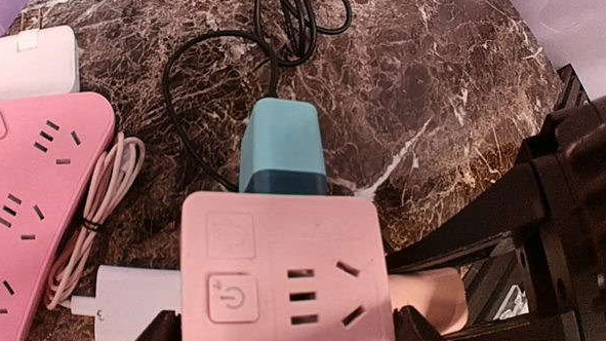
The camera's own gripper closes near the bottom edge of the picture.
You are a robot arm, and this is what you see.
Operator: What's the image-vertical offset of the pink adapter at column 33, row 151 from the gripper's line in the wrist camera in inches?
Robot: up 1.0 inches
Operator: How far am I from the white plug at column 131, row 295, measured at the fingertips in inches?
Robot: 3.6 inches
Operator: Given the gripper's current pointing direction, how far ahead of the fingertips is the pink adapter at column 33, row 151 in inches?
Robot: 2.6 inches
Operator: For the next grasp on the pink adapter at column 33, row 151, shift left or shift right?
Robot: left
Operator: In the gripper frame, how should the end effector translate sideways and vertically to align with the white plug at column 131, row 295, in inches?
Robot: left 2.9 inches, down 1.4 inches
